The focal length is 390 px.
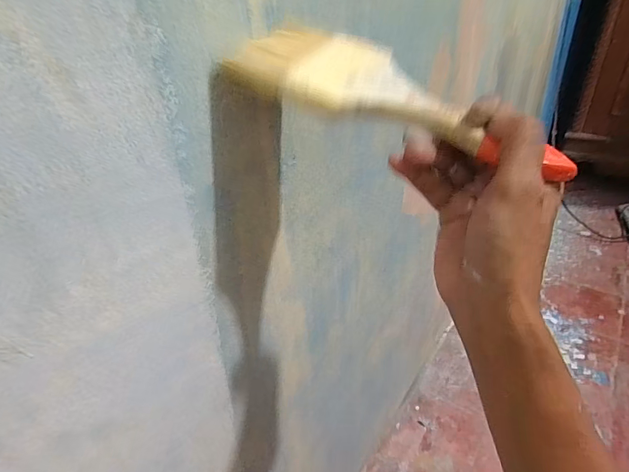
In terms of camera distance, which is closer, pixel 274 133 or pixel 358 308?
pixel 274 133

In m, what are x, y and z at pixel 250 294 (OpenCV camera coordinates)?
(-0.055, 0.050, 0.339)

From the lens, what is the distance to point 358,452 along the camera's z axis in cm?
68.9

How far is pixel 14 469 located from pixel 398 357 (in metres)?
0.62

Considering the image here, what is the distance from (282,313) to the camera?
0.39 m

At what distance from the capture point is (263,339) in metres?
0.37

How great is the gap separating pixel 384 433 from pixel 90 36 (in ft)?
2.58

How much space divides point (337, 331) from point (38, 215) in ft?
1.20

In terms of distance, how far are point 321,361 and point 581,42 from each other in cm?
164.9

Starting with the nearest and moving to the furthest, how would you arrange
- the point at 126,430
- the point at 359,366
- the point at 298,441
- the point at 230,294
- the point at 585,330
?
1. the point at 126,430
2. the point at 230,294
3. the point at 298,441
4. the point at 359,366
5. the point at 585,330

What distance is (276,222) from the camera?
344mm

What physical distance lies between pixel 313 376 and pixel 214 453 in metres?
0.15

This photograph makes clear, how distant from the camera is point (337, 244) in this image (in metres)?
0.44

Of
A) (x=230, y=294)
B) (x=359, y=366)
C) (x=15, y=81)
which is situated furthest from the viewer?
(x=359, y=366)

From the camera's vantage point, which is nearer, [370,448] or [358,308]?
[358,308]

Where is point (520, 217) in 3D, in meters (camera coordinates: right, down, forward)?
(0.101, -0.009, 0.192)

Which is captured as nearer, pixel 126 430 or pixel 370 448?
pixel 126 430

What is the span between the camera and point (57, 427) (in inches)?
9.02

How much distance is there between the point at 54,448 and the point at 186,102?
8.61 inches

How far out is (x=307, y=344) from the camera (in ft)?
1.45

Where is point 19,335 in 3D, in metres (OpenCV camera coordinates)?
(-0.149, 0.050, 0.199)

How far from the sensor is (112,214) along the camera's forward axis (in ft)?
0.73

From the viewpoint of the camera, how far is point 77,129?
0.20m
